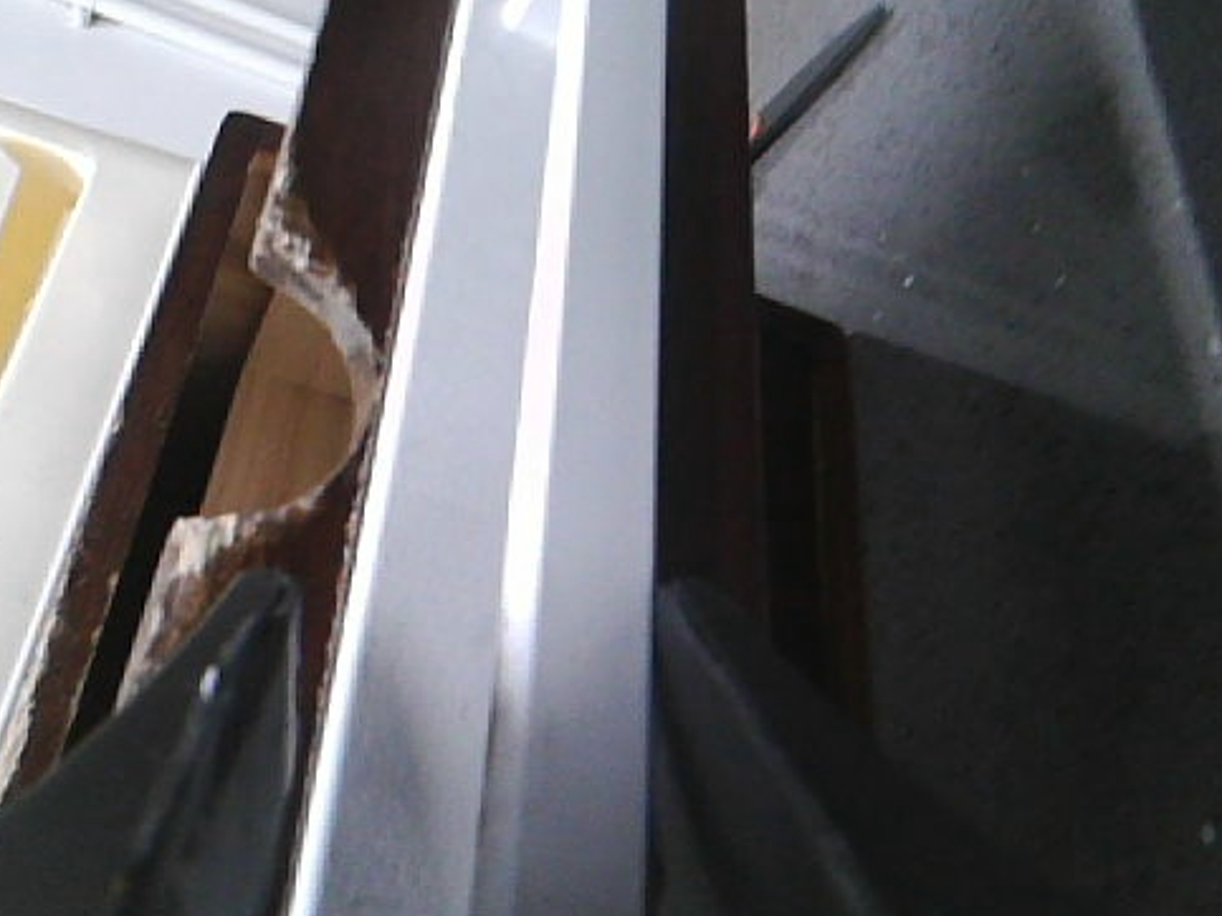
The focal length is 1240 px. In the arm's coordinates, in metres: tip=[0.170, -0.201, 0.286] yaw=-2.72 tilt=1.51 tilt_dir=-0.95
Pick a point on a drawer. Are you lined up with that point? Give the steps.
Drawer: pixel (507, 388)
Spot straight below the gripper: (464, 663)
Gap right in the picture ≈ 0.019 m
Gap up in the picture ≈ 0.018 m
Picture right, in the arm's axes = (cos(yaw), sin(yaw)) = (cos(-2.72), sin(-2.72)) = (-0.912, -0.409)
Picture up, in the arm's axes = (-sin(yaw), cos(yaw)) = (0.409, -0.912)
Move = gap right × picture right + gap up × picture up = 0.019 × (-0.912, -0.409) + 0.018 × (0.409, -0.912) = (-0.010, -0.024) m
Target = tip + move = (0.170, -0.201) + (-0.010, -0.024) = (0.160, -0.225) m
Length of the move = √((-0.010)² + (-0.024)²) = 0.026 m
Lined up (within 0.02 m)? 0.026 ≥ 0.02, so no
